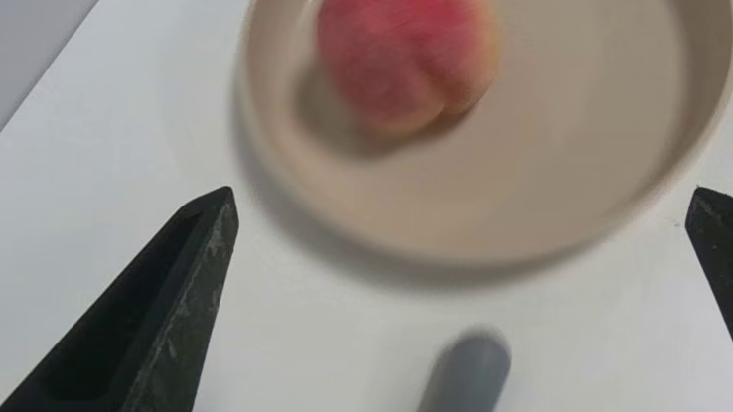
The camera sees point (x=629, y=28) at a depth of 30.3 centimeters.
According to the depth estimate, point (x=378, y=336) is 27.6 centimeters from the camera.
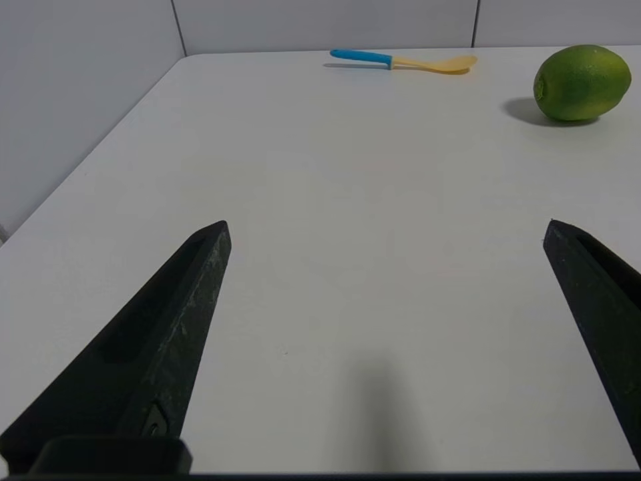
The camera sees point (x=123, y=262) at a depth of 28.6 centimeters.
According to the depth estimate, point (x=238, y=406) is 20.5 centimeters from the camera.
